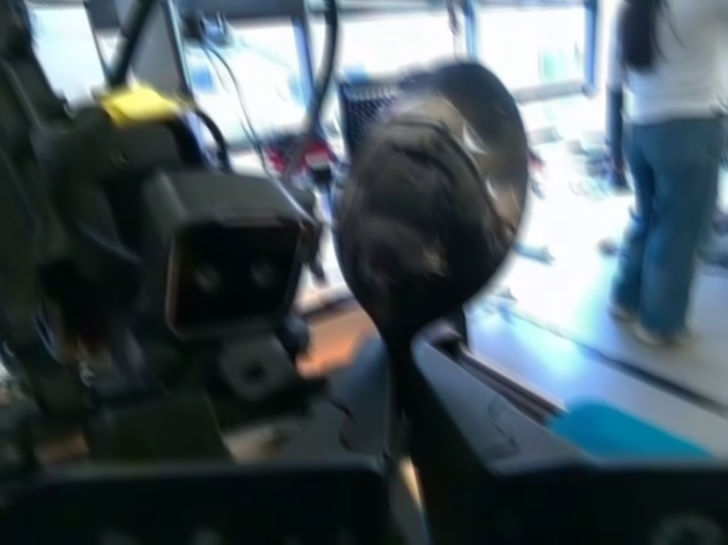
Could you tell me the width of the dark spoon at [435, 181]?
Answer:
Approx. 4.7cm
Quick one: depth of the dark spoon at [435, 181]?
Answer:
Approx. 9.0cm
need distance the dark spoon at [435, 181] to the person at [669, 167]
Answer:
Approx. 201.4cm
